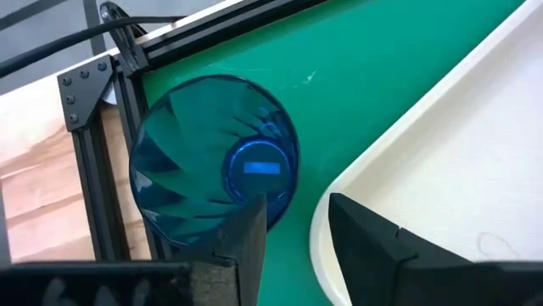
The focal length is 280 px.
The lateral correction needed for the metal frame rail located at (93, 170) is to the left.
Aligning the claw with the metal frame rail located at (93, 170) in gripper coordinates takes 177 mm left and 43 mm down.
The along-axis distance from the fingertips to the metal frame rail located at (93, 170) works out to 135 mm.
